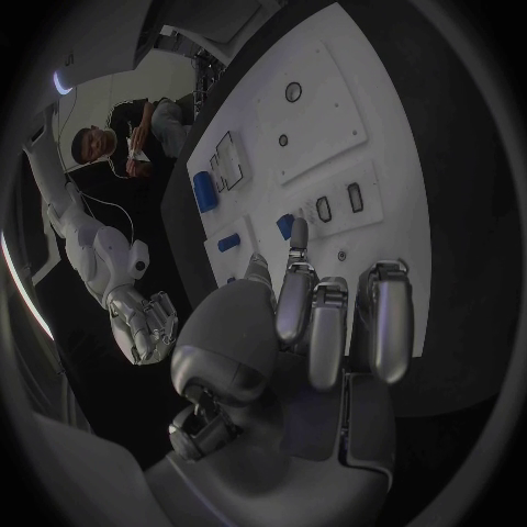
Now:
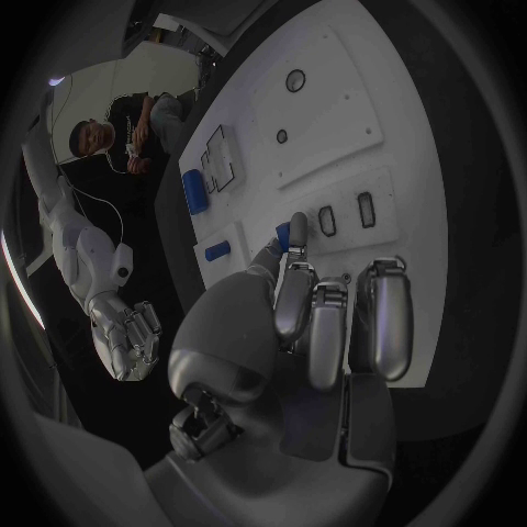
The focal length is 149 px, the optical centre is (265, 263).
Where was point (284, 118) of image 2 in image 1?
[285, 124]
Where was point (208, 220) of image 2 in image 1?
[217, 216]
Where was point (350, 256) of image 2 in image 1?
[344, 237]
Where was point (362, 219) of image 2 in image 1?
[352, 205]
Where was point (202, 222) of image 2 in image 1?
[212, 218]
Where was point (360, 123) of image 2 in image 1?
[348, 126]
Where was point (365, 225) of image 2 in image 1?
[354, 210]
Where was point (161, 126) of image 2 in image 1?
[163, 131]
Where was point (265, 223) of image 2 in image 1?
[270, 215]
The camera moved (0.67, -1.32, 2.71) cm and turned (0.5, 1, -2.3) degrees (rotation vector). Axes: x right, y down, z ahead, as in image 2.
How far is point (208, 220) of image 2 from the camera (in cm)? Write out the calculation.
Match in image 1: (217, 216)
Lens distortion: too large to triangulate
Depth ≈ 25.4 cm
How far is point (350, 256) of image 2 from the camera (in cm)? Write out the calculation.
Match in image 1: (344, 237)
Lens distortion: too large to triangulate
Depth ≈ 13.0 cm
